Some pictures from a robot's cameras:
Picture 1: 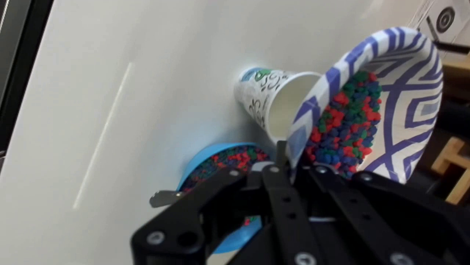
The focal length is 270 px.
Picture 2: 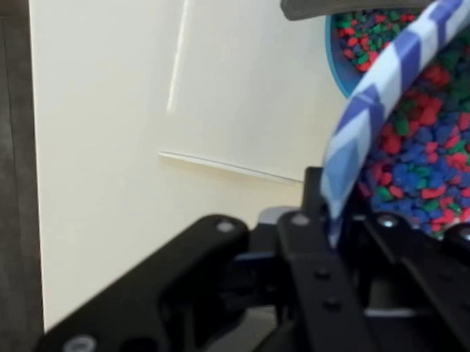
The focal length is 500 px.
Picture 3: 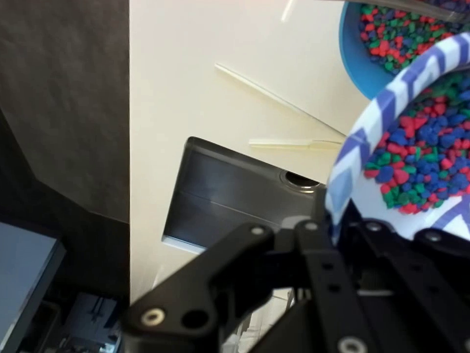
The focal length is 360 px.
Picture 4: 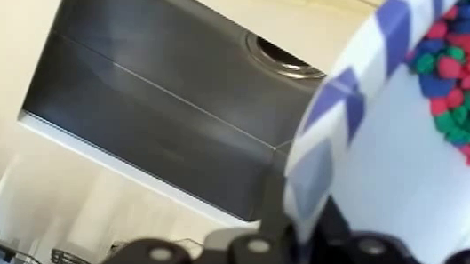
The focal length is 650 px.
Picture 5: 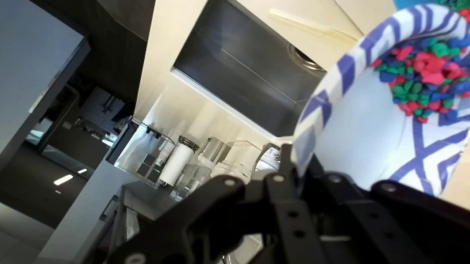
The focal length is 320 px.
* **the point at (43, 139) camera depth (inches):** 195.2
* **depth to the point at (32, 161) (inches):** 175.4
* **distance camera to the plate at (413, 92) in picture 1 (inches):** 7.2
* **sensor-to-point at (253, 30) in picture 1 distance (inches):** 13.9
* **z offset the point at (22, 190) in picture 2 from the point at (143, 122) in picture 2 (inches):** 48.4
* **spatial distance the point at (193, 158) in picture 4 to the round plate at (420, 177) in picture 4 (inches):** 36.7
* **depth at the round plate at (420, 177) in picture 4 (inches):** 7.8
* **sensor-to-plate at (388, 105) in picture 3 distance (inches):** 4.9
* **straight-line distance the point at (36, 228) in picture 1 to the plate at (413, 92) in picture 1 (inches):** 16.9
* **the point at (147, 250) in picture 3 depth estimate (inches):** 42.4
